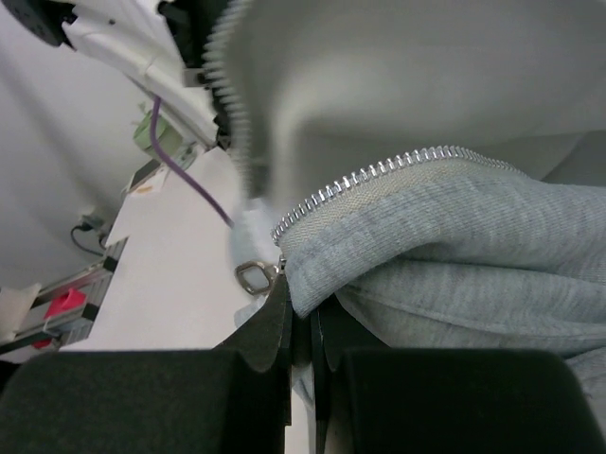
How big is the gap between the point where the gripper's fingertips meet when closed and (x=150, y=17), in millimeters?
289

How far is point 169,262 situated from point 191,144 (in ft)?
1.10

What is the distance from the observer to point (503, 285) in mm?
119

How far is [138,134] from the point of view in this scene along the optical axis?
778mm

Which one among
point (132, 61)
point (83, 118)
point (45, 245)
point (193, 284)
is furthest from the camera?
point (45, 245)

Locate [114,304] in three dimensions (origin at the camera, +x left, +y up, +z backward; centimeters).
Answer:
(36.9, -13.6, -69.6)

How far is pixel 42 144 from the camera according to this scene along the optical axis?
100.4cm

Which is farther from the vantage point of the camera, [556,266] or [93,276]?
[93,276]

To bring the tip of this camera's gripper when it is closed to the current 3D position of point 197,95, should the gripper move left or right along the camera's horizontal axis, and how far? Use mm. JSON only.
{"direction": "left", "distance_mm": 127}

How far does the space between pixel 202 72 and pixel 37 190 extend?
117.8 centimetres

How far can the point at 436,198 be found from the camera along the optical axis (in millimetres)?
102

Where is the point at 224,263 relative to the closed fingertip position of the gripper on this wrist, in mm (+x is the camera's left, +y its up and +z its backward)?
(127, -27, -421)

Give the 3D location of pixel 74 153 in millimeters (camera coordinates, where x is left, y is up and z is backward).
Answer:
(669, 222, -1046)

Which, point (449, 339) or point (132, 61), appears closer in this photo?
point (449, 339)

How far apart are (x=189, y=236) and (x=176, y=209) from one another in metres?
0.12

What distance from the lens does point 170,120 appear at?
80.9 centimetres

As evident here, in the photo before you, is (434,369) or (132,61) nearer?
(434,369)

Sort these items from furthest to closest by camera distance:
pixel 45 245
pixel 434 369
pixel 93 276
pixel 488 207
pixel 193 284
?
pixel 45 245, pixel 93 276, pixel 193 284, pixel 488 207, pixel 434 369

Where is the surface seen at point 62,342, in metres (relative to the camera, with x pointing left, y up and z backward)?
(0.494, -0.222, -0.734)

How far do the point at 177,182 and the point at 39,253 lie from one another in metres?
0.73

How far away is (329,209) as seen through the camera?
100 mm

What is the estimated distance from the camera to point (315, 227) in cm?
10.0

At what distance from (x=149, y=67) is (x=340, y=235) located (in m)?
0.42

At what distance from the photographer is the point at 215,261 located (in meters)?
0.59

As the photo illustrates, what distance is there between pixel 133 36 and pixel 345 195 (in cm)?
41.5

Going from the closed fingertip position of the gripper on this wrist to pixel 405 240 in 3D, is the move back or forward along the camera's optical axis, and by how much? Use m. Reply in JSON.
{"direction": "back", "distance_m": 0.049}

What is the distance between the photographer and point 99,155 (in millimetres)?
1062
